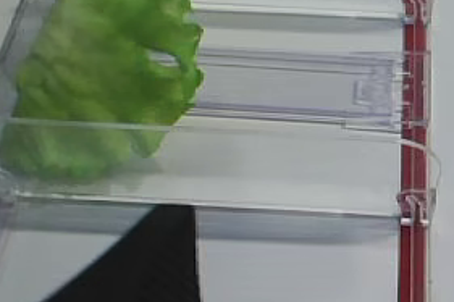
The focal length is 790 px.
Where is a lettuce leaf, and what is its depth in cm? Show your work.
Location: (102, 50)
Edges: (48, 19), (201, 83)
Size in pixels = sqrt((201 - 48)^2 + (83 - 19)^2) = 166 px
Physical size ≈ 6.3 cm
Depth = focal length * physical size / size in pixels = 790 * 6.3 / 166 = 30.0 cm
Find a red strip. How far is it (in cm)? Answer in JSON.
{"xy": [416, 270], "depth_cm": 29.9}
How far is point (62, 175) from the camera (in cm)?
31.2
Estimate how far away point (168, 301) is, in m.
0.10
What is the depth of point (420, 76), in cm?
35.5
